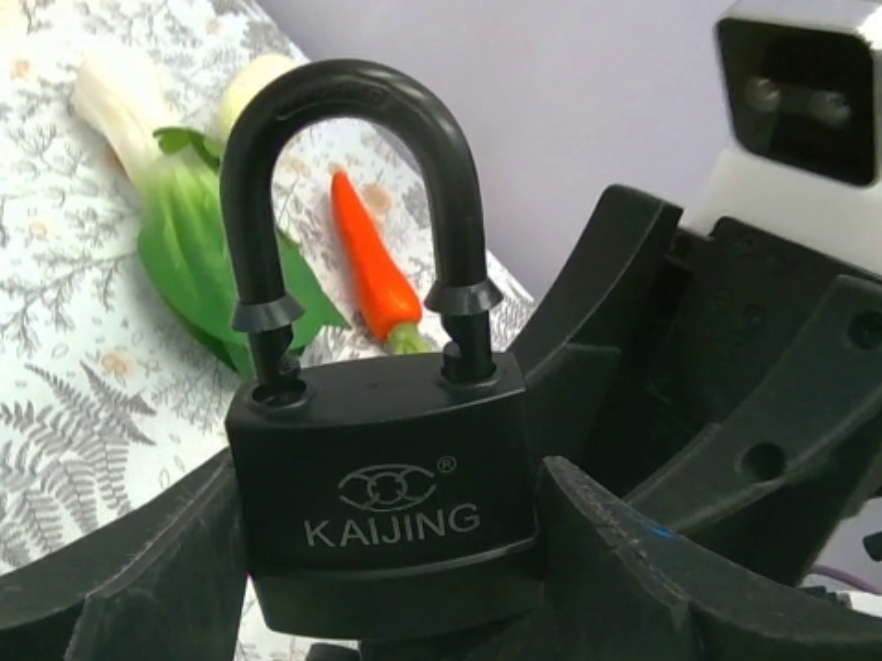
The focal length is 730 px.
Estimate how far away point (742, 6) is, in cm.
16.4
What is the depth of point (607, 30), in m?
0.576
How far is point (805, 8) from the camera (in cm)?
15.3
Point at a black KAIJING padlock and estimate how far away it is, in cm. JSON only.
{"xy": [384, 469], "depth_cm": 12.2}
